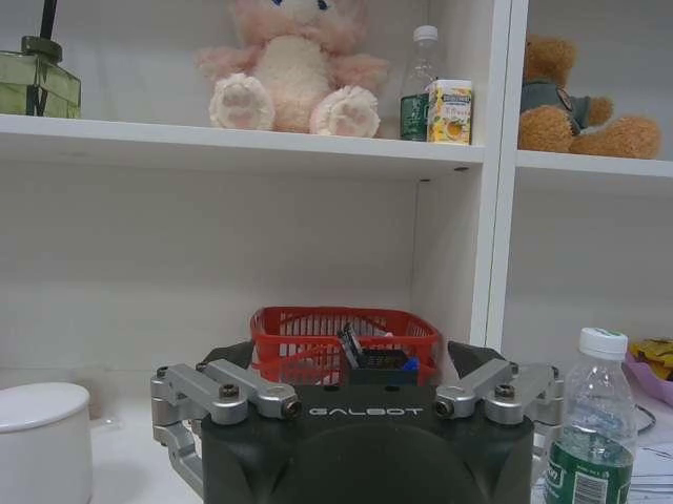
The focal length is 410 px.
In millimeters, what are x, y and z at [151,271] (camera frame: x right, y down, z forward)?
(-289, 26, 659)

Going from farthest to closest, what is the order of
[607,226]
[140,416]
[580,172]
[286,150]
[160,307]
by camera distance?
[607,226]
[160,307]
[140,416]
[580,172]
[286,150]

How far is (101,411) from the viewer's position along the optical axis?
1.661 feet

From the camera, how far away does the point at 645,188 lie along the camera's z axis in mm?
583

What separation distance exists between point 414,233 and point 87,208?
0.526 m

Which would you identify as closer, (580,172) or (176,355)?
(580,172)

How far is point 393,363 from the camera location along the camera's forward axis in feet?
1.573

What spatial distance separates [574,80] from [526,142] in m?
0.341

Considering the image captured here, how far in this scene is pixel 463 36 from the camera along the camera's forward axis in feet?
1.688

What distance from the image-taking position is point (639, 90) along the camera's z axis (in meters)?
0.711

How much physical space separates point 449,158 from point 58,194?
584mm

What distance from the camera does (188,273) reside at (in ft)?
2.179

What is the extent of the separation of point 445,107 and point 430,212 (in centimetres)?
18.2

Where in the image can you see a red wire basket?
[300,340]

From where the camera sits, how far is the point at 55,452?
1.057ft

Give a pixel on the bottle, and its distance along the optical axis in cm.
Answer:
(590, 429), 31.8 cm

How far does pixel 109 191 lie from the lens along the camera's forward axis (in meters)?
0.641

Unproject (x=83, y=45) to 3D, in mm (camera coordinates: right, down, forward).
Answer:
(-378, -321, 620)

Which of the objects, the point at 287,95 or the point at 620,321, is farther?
the point at 620,321
